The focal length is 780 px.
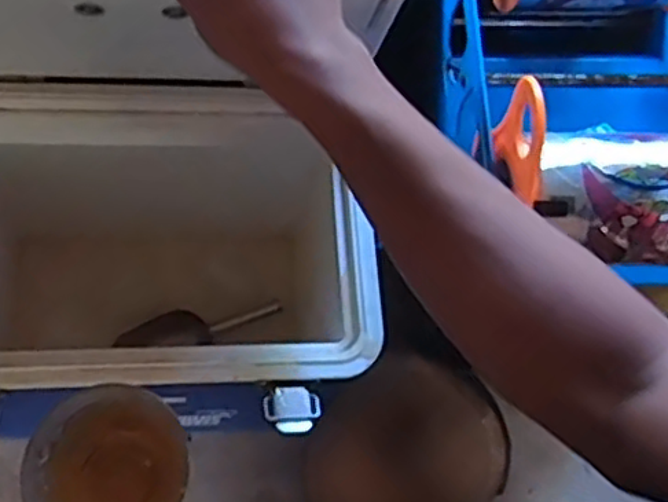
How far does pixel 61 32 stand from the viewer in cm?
61.4

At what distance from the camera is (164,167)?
882 mm

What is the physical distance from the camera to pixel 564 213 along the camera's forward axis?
46.3 cm

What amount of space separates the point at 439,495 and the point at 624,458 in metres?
0.46

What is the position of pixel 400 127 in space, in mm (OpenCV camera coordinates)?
(33, -61, 378)

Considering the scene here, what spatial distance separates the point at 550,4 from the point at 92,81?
1.228 ft

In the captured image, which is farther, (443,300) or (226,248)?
(226,248)

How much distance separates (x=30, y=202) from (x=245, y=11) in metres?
0.58

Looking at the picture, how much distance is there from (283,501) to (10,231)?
41.7 cm

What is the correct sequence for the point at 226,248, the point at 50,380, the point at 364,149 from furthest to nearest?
the point at 226,248 > the point at 50,380 > the point at 364,149

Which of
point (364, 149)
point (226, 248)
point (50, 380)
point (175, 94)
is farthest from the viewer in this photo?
point (226, 248)

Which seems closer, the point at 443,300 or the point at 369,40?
the point at 443,300

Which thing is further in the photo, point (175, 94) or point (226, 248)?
point (226, 248)

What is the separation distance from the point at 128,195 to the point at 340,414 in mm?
340

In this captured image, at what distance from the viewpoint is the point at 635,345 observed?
0.37 metres

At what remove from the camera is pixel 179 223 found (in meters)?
0.88

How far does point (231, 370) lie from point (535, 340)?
0.27 m

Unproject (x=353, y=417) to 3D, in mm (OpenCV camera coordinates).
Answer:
(20, 168, 811)

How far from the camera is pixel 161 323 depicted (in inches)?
32.67

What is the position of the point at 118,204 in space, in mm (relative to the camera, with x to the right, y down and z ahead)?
(-246, -54, 883)

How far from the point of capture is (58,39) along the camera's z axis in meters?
0.62

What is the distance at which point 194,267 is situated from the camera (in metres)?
0.87

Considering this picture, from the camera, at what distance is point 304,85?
1.209ft
